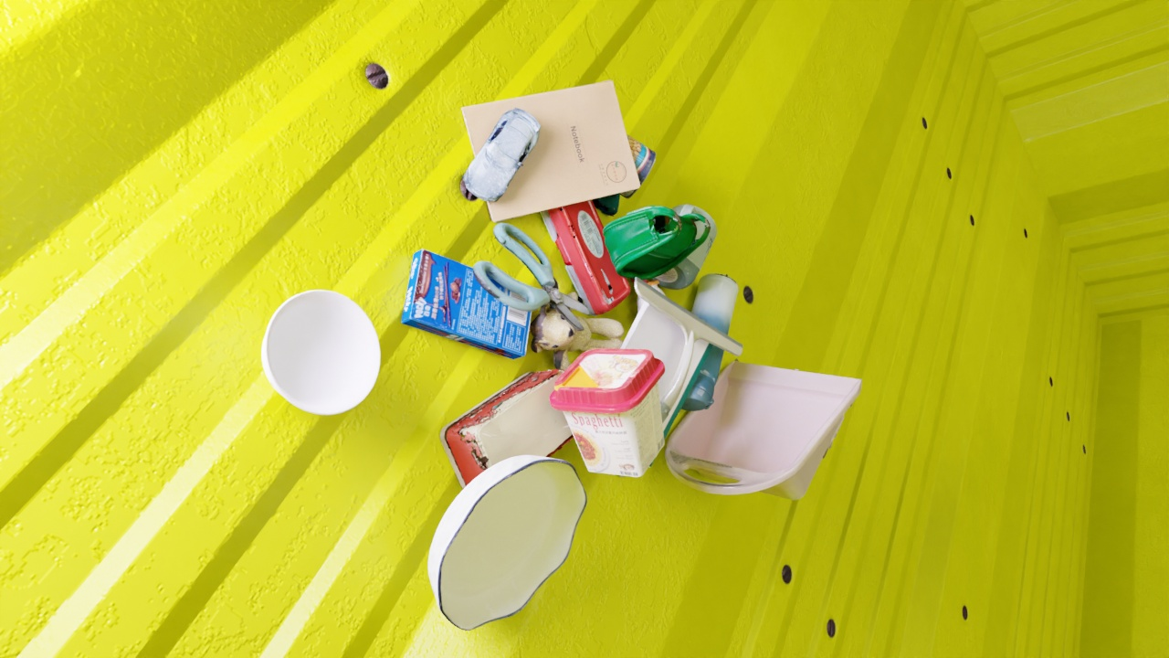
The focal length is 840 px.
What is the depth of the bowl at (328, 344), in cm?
80.4
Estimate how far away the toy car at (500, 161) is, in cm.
102.3
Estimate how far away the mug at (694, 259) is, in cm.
123.1
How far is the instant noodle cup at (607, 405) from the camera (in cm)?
98.3
